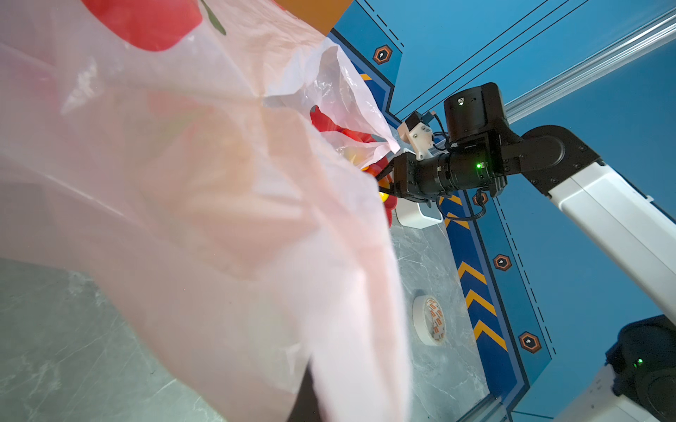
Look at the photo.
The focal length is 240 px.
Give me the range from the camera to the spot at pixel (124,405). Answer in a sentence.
The spot at pixel (124,405) sits about 0.192 meters away.
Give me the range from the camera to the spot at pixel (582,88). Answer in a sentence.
The spot at pixel (582,88) sits about 0.651 meters away.
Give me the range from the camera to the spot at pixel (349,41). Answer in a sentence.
The spot at pixel (349,41) sits about 0.542 meters away.
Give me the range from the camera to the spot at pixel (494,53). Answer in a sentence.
The spot at pixel (494,53) sits about 0.594 meters away.
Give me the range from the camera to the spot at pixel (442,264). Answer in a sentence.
The spot at pixel (442,264) sits about 0.673 meters away.
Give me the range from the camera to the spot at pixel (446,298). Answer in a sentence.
The spot at pixel (446,298) sits about 0.619 meters away.
